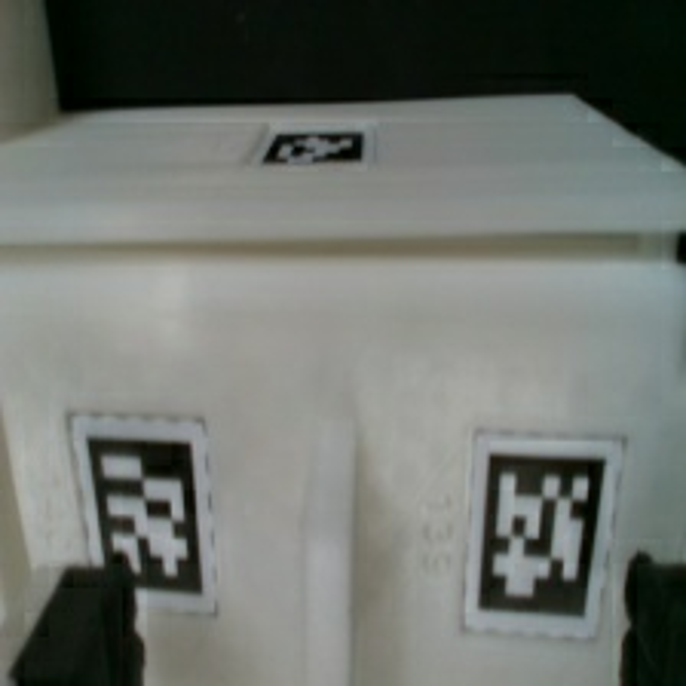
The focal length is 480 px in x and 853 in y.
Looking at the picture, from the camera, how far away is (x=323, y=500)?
73 millimetres

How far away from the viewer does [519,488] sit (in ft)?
0.282

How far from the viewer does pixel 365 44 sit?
0.125m

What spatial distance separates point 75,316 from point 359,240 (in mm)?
50

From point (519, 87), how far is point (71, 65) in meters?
0.118

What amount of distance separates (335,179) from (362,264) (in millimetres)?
13

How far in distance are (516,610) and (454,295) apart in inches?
1.52

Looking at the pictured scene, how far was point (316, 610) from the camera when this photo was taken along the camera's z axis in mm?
73

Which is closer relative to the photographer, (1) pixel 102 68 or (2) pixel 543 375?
(2) pixel 543 375

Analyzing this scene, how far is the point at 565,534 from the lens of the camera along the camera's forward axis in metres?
0.088

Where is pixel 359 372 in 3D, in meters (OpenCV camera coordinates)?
(0.002, 0.003, 0.083)

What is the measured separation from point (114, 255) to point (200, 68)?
0.057 meters

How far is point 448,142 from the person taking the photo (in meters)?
0.097

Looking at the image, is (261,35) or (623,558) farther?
(261,35)

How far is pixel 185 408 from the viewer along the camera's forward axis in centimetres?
8.7

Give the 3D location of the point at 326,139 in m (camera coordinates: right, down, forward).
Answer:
(-0.005, -0.024, 0.105)

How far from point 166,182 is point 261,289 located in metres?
0.022

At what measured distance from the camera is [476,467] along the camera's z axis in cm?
8.6

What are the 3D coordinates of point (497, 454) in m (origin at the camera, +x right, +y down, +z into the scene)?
(0.026, 0.012, 0.085)

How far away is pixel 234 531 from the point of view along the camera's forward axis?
0.303 ft

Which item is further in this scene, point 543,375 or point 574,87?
point 574,87
